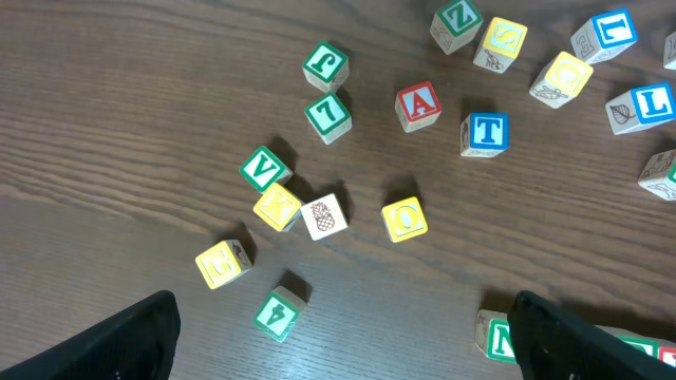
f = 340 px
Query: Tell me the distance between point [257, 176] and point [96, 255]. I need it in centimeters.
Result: approx. 18.0 centimeters
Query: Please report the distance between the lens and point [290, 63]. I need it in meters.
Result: approx. 0.330 meters
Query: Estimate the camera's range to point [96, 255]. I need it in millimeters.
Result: approx. 322 millimeters
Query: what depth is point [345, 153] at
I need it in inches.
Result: approx. 12.4 inches
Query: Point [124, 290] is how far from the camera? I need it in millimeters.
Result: approx. 315 millimeters
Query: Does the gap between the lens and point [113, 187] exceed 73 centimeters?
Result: no
